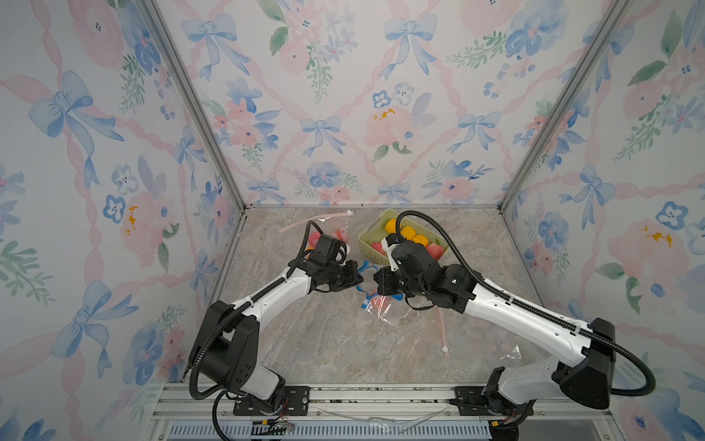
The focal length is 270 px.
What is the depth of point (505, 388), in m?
0.625
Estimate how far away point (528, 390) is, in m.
0.568
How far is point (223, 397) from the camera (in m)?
0.684
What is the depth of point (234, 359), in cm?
43.0
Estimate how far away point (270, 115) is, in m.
0.944
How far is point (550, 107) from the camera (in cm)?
91.7
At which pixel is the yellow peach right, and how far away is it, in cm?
(420, 239), 104.1 cm
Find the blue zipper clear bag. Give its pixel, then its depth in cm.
(382, 307), 76.0 cm
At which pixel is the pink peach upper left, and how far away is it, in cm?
(376, 247), 100.7 cm
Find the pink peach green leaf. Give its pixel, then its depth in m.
(381, 301), 0.756 m
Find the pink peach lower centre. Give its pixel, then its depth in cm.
(315, 236), 97.0 cm
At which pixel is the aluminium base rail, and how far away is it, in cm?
(331, 413), 74.0 cm
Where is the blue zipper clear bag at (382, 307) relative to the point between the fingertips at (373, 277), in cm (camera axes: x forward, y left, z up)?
1.2, -2.5, -8.4
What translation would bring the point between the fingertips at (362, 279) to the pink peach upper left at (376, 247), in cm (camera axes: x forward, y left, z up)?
14.7, -5.4, 9.5
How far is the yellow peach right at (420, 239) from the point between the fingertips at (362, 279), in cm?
31.3
